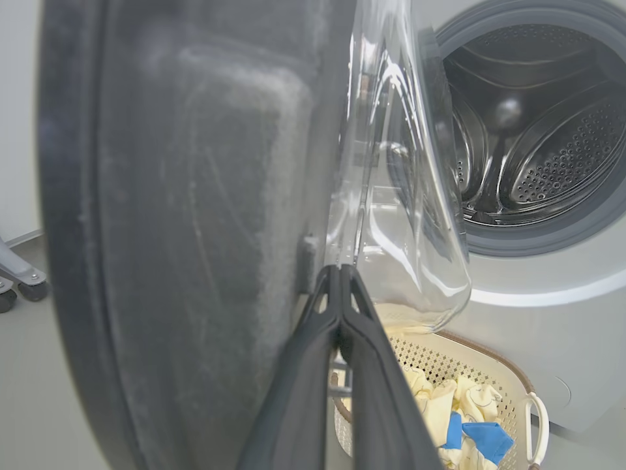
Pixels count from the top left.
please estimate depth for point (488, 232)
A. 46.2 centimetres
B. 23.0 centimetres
A. 46.2 centimetres
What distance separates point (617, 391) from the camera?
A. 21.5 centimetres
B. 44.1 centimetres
B. 44.1 centimetres
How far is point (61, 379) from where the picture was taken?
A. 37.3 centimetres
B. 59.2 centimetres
B. 59.2 centimetres
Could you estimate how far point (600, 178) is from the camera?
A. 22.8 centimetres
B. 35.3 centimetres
B. 35.3 centimetres
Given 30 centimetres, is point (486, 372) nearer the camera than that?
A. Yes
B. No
B. No
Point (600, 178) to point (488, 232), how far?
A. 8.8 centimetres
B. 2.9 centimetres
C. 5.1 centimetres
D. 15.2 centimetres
D. 15.2 centimetres
